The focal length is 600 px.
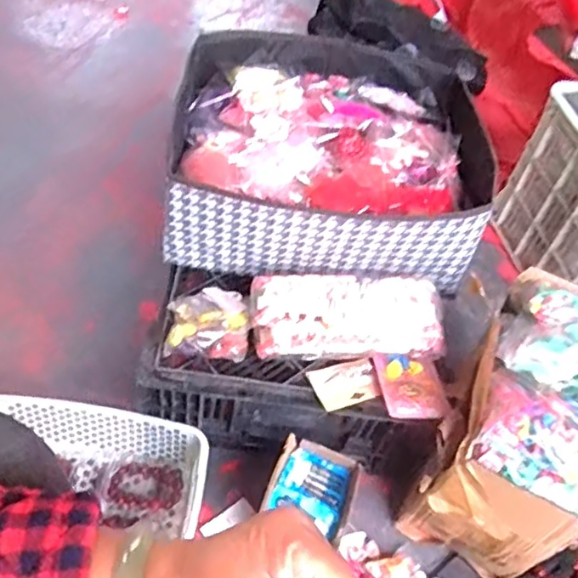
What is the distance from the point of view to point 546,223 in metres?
1.092

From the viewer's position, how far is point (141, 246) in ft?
3.482

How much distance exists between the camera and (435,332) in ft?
2.389

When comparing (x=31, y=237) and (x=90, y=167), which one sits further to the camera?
(x=90, y=167)

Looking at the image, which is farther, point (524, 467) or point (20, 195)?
point (20, 195)

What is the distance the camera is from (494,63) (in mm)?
1617

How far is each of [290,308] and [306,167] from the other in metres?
0.173

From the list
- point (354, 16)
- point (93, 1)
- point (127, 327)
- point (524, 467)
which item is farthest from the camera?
point (93, 1)

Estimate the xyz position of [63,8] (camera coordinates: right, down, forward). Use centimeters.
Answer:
(-56.9, -70.6, 151.9)

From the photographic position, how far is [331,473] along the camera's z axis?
2.487 feet

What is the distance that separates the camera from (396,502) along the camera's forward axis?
0.847m

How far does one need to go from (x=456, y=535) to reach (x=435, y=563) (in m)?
0.091

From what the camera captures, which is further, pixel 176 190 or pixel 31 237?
pixel 31 237

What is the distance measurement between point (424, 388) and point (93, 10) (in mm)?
1346

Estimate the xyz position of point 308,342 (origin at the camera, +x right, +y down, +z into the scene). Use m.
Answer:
(0.024, 0.064, 0.710)

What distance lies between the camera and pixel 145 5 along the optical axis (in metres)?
1.596

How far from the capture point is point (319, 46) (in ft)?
3.000

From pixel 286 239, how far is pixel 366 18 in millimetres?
882

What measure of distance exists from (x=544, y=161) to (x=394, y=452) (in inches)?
23.74

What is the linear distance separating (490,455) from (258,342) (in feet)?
0.949

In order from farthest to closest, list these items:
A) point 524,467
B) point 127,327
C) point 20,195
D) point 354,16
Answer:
1. point 354,16
2. point 20,195
3. point 127,327
4. point 524,467

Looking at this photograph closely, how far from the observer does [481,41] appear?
5.374 ft

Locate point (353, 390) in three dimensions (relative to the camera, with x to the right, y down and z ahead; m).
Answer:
(0.079, 0.124, 0.738)
